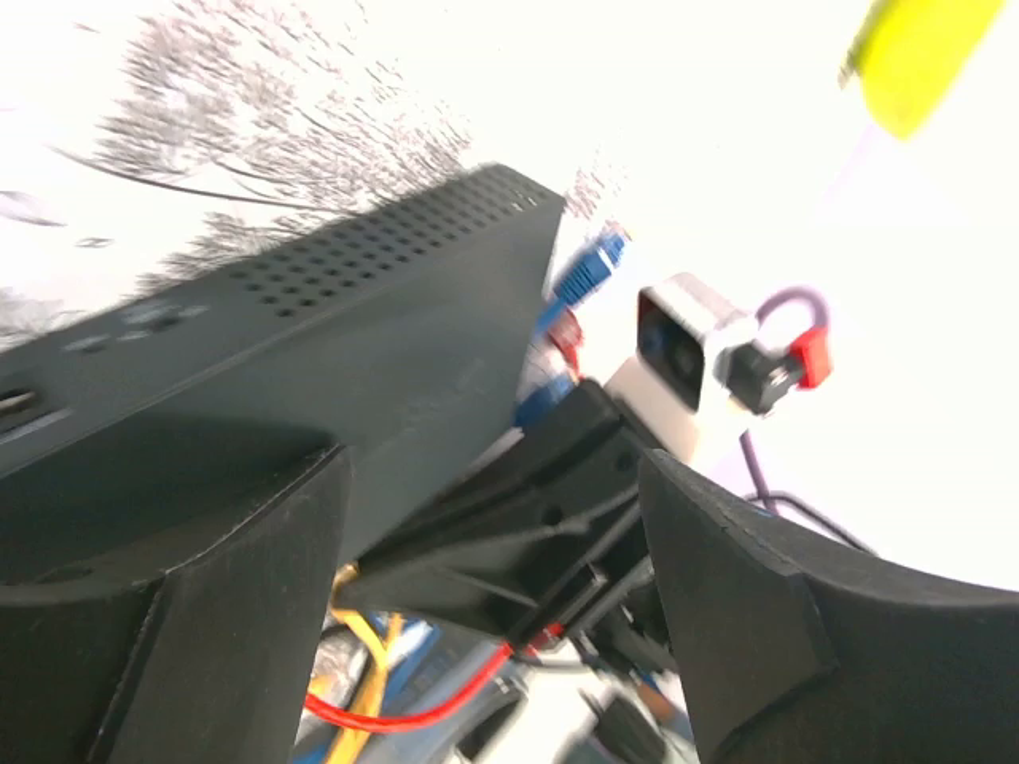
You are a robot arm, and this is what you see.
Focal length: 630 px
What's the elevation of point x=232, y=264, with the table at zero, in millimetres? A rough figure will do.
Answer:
0 millimeters
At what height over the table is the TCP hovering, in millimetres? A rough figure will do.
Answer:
54 millimeters
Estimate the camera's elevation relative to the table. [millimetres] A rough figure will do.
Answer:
103 millimeters
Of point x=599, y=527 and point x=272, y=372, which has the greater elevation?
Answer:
point x=599, y=527
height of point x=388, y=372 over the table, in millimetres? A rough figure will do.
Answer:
25 millimeters
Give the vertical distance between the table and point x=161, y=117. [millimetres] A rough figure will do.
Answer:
0 millimeters
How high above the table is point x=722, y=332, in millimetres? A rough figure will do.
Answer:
67 millimeters
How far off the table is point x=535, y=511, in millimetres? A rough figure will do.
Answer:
49 millimeters
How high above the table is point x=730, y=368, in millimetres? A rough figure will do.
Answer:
75 millimeters
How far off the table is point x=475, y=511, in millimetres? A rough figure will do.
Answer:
31 millimeters
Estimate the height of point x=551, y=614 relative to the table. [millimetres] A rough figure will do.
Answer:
72 millimeters
